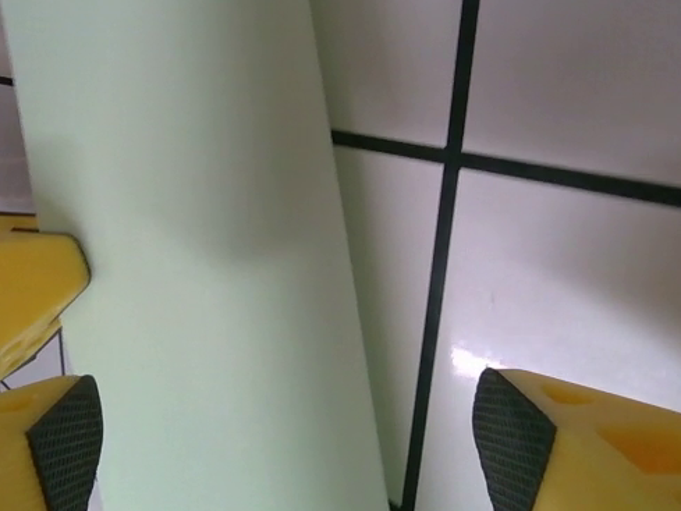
> Camera-to-paper @ (162, 46) range, in metres?
0.123 m
> Need to know: does aligning with the paper @ (162, 46) require a leftward move of the jaws? Answer yes or no.
yes
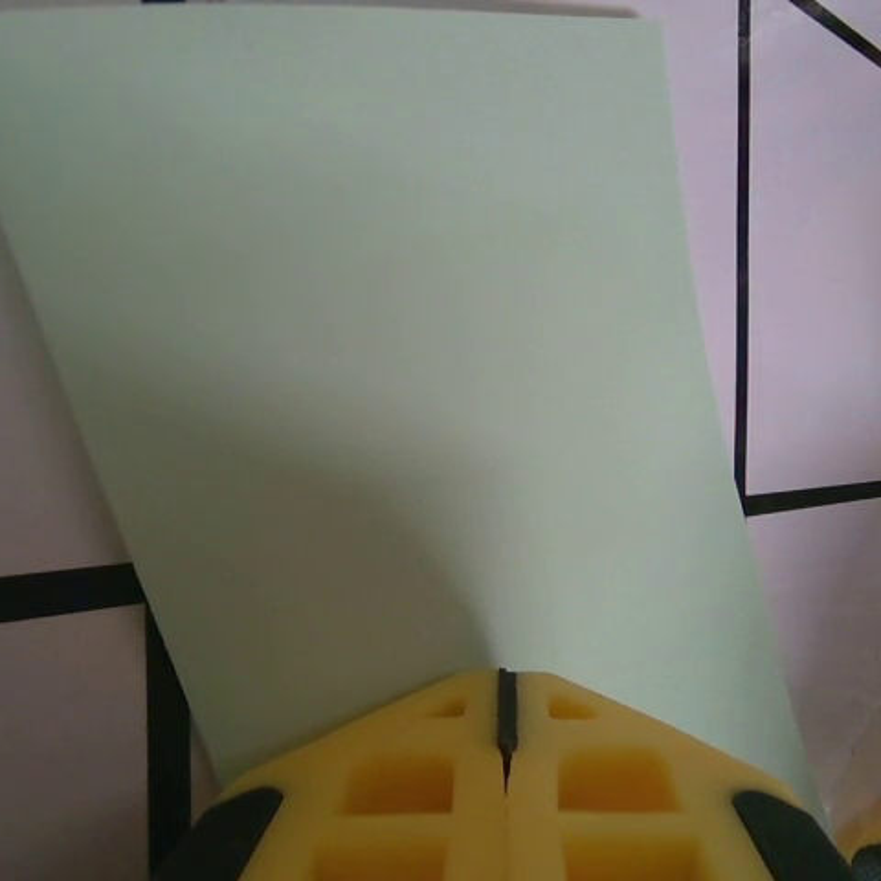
> Camera-to-paper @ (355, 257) range, in metres?
0.082 m
> Need to know: does aligning with the paper require a leftward move of the jaws? Answer yes or no.
yes
